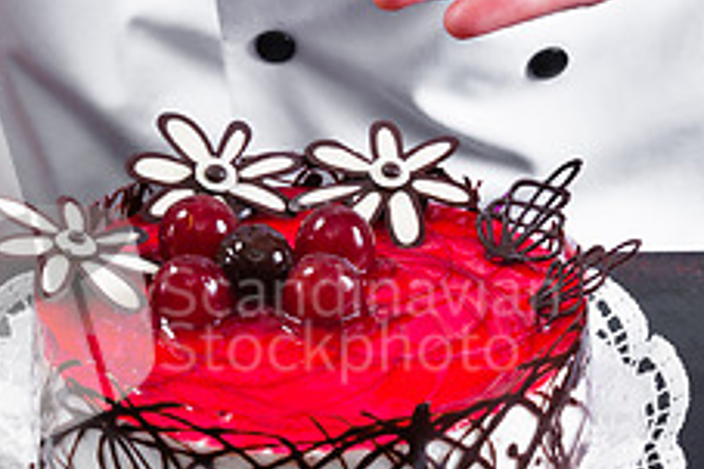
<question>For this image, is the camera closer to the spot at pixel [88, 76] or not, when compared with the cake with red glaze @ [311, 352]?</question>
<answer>no</answer>
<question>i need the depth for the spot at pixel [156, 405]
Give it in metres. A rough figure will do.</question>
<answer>I'd say 1.16 m.</answer>
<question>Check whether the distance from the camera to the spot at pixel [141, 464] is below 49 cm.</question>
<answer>no</answer>
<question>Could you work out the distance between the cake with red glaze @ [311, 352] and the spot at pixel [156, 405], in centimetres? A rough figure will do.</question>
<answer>Straight line: 7 cm.</answer>
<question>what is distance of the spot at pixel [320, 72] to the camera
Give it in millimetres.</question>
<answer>Somewhere near 1515 mm.</answer>
